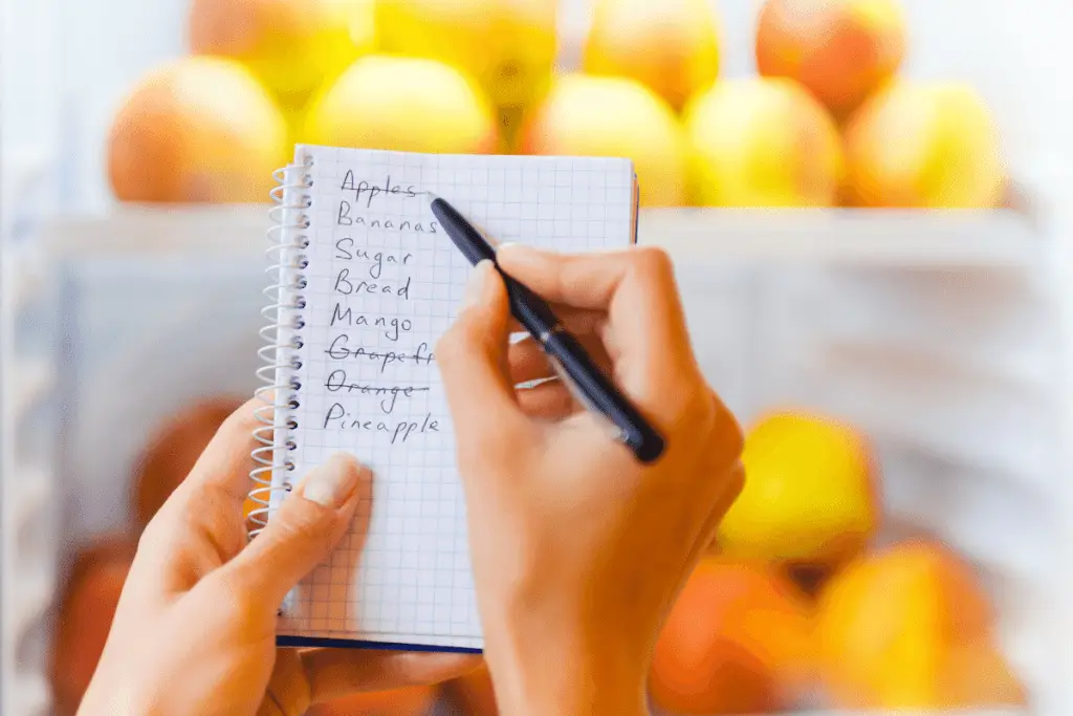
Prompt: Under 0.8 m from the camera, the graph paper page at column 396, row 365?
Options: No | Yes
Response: Yes

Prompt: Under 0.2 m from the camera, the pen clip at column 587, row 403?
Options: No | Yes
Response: No

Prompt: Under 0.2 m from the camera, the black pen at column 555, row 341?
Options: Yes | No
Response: No

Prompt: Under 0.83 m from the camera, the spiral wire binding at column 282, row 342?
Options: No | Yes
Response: Yes

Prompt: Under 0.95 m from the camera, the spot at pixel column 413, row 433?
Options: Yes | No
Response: Yes

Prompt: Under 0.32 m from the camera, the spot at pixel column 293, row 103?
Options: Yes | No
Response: No

